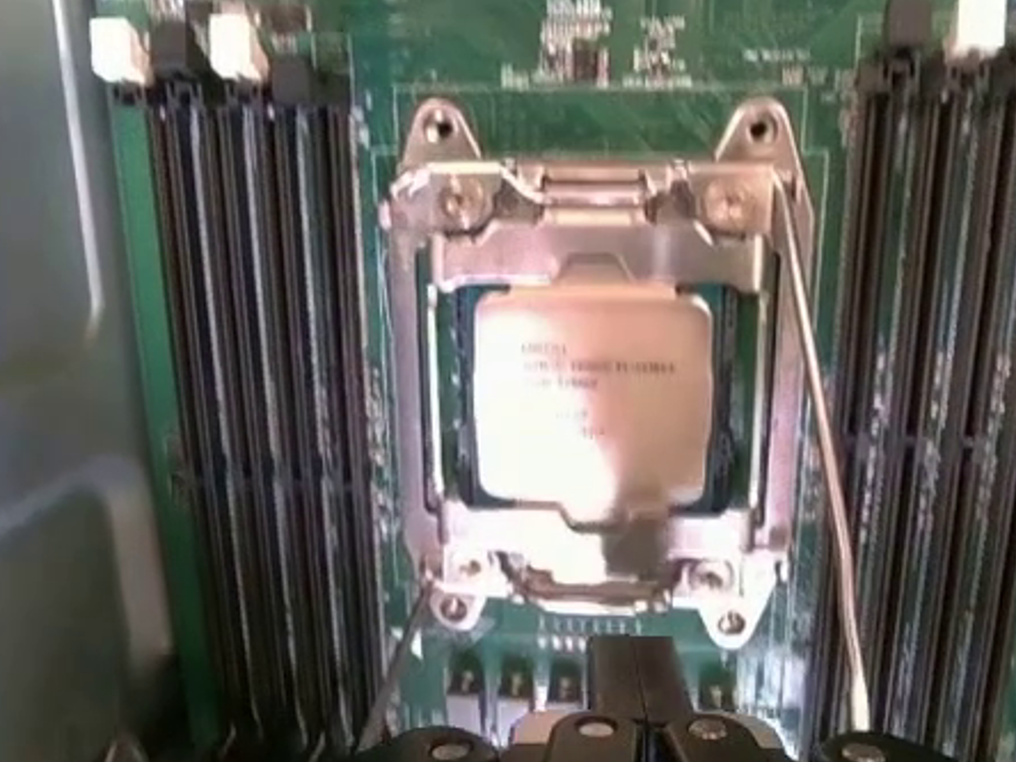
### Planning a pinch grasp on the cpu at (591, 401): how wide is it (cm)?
4.3

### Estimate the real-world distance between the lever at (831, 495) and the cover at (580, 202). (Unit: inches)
2.8

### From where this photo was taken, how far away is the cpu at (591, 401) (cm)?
16.2

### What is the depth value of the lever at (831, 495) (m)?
0.166

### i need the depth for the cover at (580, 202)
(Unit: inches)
6.1

